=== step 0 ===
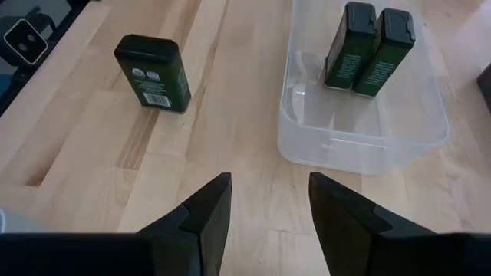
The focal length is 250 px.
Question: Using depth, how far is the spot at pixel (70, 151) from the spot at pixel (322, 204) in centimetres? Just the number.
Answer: 28.5

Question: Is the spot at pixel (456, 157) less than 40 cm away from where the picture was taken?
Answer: Yes.

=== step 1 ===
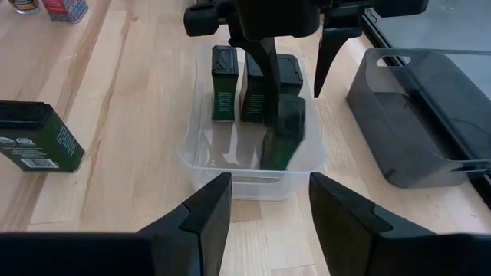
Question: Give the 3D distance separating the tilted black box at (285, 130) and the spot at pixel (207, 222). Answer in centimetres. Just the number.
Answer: 18.2

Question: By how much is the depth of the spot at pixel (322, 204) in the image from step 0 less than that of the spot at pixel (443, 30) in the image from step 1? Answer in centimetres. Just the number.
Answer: 245.3

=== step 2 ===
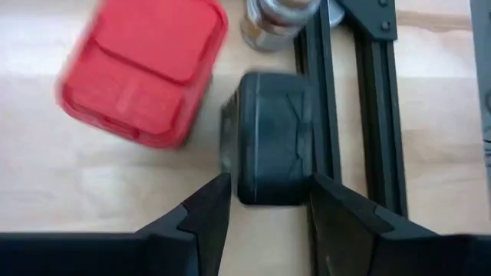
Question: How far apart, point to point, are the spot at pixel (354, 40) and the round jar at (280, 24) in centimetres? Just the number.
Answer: 8.9

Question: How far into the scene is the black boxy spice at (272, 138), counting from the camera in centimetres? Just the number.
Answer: 9.8

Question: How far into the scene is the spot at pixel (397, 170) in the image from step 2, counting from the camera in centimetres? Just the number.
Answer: 18.5

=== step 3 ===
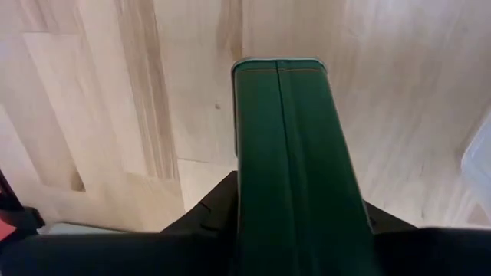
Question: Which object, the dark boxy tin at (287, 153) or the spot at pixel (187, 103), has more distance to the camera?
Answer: spot at pixel (187, 103)

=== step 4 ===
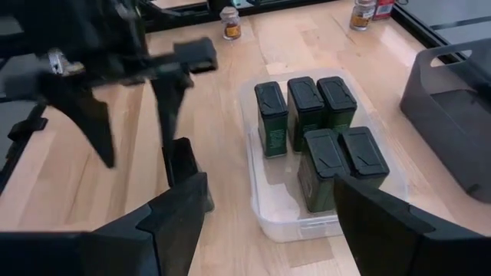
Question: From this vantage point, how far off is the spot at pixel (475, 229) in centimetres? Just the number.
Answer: 26.1

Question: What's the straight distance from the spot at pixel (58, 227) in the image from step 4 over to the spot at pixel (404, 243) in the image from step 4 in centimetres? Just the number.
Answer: 37.7

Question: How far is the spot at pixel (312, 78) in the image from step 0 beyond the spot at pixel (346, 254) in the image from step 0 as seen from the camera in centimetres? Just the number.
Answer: 26.0

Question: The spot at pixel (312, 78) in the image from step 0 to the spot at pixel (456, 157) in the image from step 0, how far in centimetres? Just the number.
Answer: 18.9

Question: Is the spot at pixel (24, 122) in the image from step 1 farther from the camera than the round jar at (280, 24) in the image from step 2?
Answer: Yes.

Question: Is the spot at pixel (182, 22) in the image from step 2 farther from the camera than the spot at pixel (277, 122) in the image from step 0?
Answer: No.

